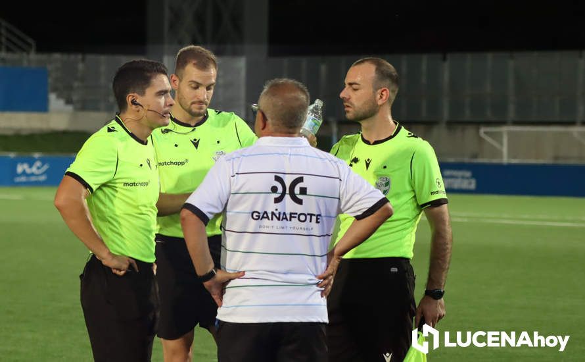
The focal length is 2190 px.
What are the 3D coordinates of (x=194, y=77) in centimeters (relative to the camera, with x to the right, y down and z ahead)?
(-60, -63, 1330)

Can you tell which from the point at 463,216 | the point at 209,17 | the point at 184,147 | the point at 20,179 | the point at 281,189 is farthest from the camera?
the point at 209,17

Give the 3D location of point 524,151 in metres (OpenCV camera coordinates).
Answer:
(8.29, -1.07, 78.19)

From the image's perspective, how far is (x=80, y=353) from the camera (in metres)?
17.9

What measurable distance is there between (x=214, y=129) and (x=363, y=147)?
1.70m

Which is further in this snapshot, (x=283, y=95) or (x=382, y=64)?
(x=382, y=64)

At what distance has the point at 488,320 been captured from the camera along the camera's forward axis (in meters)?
21.2

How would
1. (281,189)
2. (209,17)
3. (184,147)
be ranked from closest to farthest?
1. (281,189)
2. (184,147)
3. (209,17)

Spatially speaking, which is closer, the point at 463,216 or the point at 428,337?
the point at 428,337

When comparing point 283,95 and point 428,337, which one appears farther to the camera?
point 428,337

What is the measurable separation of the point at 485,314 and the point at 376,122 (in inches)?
382

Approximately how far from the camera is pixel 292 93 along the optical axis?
9.39 m

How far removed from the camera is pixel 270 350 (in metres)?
9.58

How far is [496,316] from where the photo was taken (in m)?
21.5

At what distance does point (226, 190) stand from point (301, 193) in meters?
0.32

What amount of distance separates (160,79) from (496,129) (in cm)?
6660

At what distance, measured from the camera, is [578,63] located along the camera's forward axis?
77500 mm

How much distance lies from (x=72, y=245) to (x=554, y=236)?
869cm

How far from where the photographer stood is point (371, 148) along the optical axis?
1227cm

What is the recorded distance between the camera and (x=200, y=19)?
79.9 metres

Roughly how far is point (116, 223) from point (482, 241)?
25393mm

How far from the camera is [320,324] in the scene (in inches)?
383

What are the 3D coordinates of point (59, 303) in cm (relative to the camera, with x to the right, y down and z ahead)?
(-242, 127, 2275)
